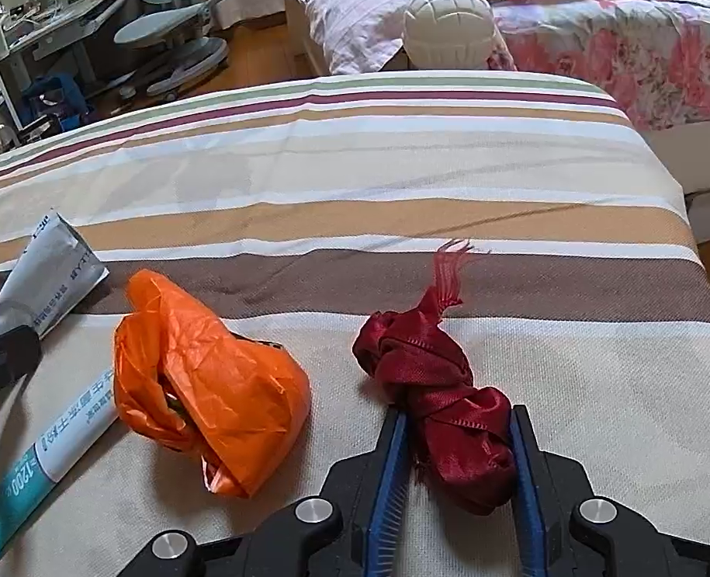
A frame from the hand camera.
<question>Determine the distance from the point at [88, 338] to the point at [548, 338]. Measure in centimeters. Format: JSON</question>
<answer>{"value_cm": 17.3}</answer>
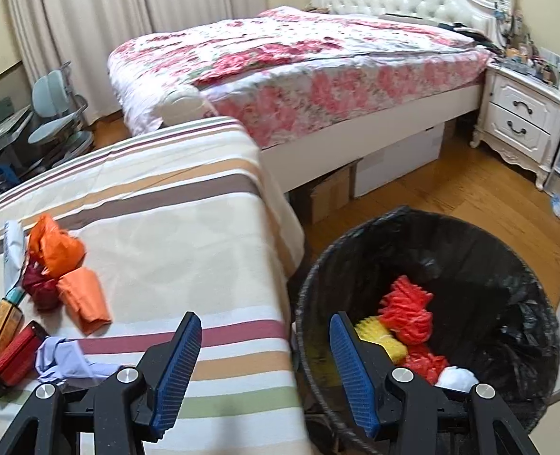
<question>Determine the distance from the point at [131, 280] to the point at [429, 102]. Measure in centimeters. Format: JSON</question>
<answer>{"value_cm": 125.6}</answer>
